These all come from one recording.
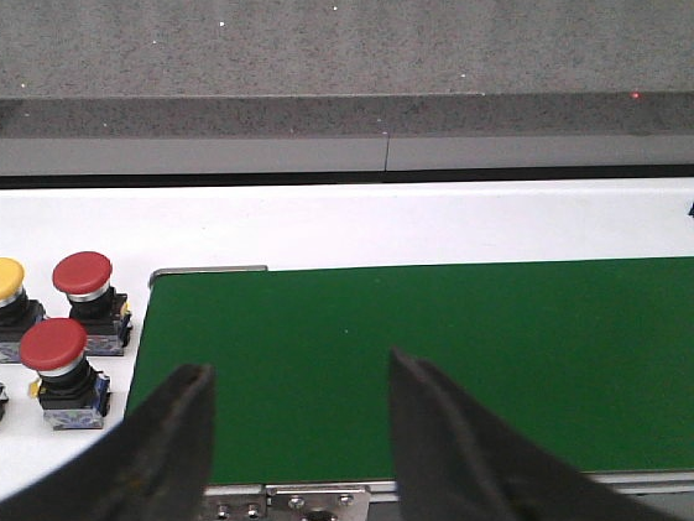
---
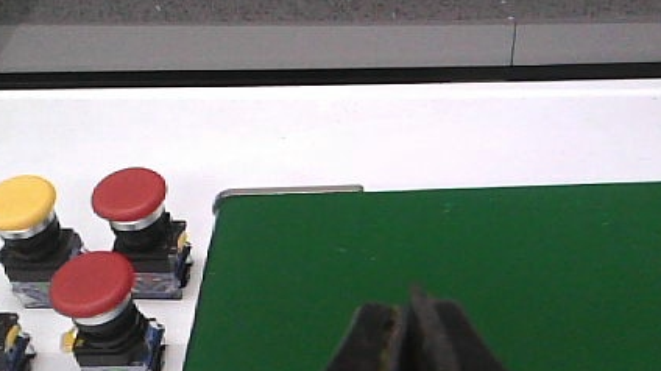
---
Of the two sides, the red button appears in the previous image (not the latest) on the left.
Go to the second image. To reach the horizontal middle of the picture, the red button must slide right.
